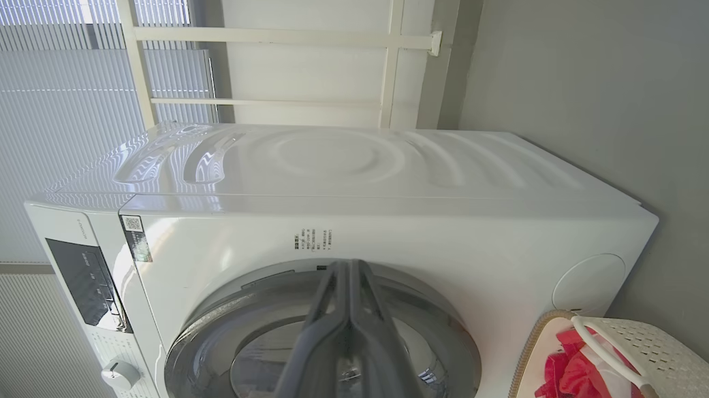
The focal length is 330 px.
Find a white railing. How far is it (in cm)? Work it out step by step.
Location: (391, 40)
Edges: (126, 50), (438, 50)
Span in the image = 438 − 126 = 312 px
Actual span ≈ 86.8 cm
Distance from the camera = focal length × actual span / span in the image = 330 × 86.8 / 312 = 91.8 cm
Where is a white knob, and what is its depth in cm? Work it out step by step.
Location: (122, 375)
Edges: (106, 364), (133, 384)
Span in the image = √((133 − 106)² + (384 − 364)²) = 34 px
Actual span ≈ 5.0 cm
Distance from the camera = focal length × actual span / span in the image = 330 × 5.0 / 34 = 48.5 cm
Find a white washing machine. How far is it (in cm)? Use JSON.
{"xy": [194, 230], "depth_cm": 37.2}
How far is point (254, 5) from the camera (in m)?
0.914
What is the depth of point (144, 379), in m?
0.501
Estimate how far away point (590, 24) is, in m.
0.515
